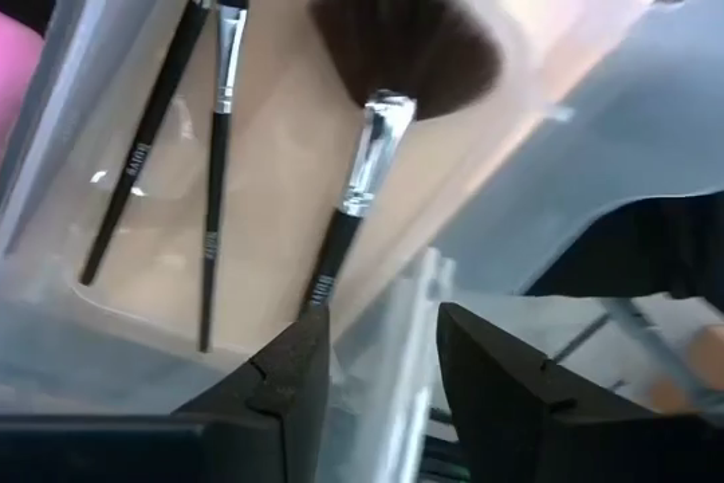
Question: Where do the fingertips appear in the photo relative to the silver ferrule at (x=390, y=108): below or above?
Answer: below

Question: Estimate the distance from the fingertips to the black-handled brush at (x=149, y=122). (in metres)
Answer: 0.097 meters

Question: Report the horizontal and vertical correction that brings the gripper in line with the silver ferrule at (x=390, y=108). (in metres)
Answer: right: 0.004 meters, up: 0.049 meters

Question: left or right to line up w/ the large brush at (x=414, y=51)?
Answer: right

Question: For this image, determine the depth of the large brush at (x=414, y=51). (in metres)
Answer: 0.133 meters

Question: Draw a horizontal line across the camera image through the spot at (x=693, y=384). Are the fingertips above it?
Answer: yes

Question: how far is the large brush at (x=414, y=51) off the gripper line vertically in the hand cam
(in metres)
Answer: up: 0.066 meters

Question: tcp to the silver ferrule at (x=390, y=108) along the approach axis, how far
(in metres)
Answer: 0.052 meters

